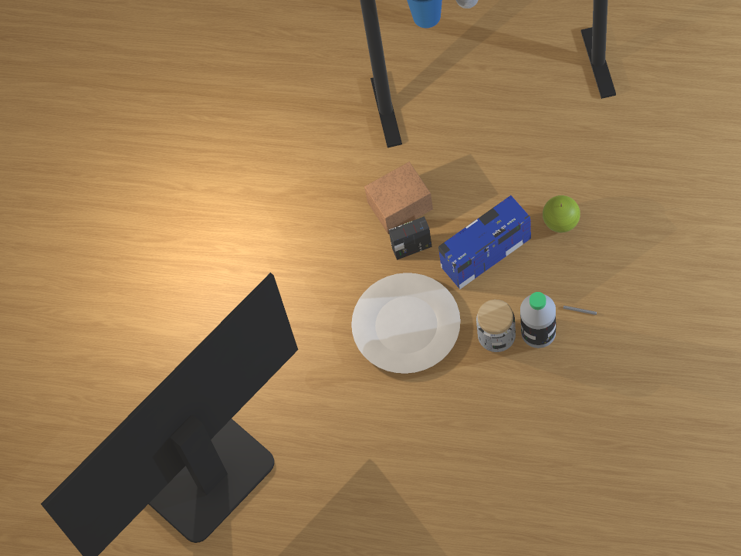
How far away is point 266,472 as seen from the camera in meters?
3.501

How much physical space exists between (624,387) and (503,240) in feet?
1.164

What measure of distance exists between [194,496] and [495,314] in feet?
2.117

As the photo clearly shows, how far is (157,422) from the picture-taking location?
3181 millimetres

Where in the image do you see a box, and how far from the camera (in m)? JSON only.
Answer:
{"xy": [485, 242], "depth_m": 3.559}

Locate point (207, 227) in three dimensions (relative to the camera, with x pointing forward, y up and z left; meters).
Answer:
(3.732, 0.099, 0.320)

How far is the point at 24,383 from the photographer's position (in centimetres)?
362.9

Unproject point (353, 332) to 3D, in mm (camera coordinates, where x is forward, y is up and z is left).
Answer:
(3596, -103, 33)

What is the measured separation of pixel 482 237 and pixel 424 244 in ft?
0.447

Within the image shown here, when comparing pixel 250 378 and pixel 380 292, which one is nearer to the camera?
pixel 250 378

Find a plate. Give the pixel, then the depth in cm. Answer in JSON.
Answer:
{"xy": [405, 323], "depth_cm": 360.5}

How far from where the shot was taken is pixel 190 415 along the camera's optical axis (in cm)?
327.0

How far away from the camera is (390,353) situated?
3580 millimetres

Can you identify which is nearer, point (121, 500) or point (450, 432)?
point (121, 500)

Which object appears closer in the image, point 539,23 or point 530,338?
point 530,338

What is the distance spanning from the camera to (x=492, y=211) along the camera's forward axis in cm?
358.4

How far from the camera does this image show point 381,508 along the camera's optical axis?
11.361 feet

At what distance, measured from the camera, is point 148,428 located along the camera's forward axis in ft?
10.383

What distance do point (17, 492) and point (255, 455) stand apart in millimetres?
449
